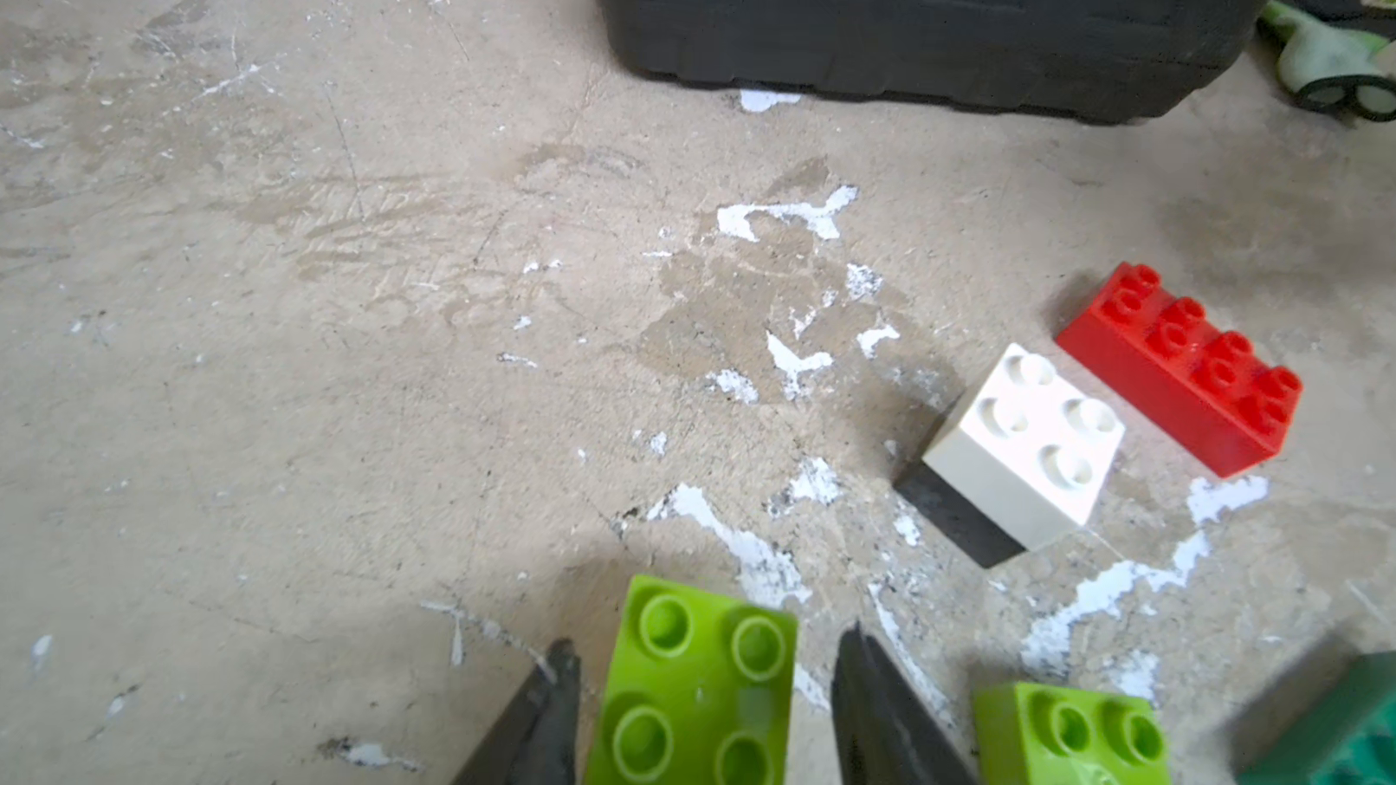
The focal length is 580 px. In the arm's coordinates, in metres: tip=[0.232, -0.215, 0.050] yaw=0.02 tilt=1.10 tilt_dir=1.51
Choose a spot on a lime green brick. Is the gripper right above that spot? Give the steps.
Lime green brick: pixel (694, 723)
Where the gripper would land: (719, 670)
Gap right in the picture ~ -0.004 m
Gap up in the picture ~ -0.007 m
Picture right, in the arm's axes = (cos(yaw), sin(yaw)) = (cos(0.02), sin(0.02)) = (1.000, 0.020)
Picture up, in the arm's axes = (-sin(yaw), cos(yaw)) = (-0.020, 1.000)
Move = gap right * picture right + gap up * picture up = -0.004 * (1.000, 0.020) + (-0.007) * (-0.020, 1.000) = (-0.004, -0.007) m
Goal = tip + move = (0.232, -0.215) + (-0.004, -0.007) = (0.228, -0.222) m
Length of the move = sqrt((-0.004)**2 + (-0.007)**2) = 0.008 m
Lined up (within 0.02 m)? 0.008 < 0.02, so yes
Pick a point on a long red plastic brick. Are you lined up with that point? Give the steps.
Long red plastic brick: pixel (1185, 369)
Where the gripper would land: (719, 670)
Gap right in the picture ~ 0.153 m
Gap up in the picture ~ 0.085 m
Picture right, in the arm's axes = (cos(yaw), sin(yaw)) = (cos(0.02), sin(0.02)) = (1.000, 0.020)
Picture up, in the arm's axes = (-sin(yaw), cos(yaw)) = (-0.020, 1.000)
Move = gap right * picture right + gap up * picture up = 0.153 * (1.000, 0.020) + 0.085 * (-0.020, 1.000) = (0.151, 0.088) m
Goal = tip + move = (0.232, -0.215) + (0.151, 0.088) = (0.383, -0.127) m
Length of the move = sqrt(0.151**2 + 0.088**2) = 0.175 m
Lined up (within 0.02 m)? 0.175 >= 0.02, so no
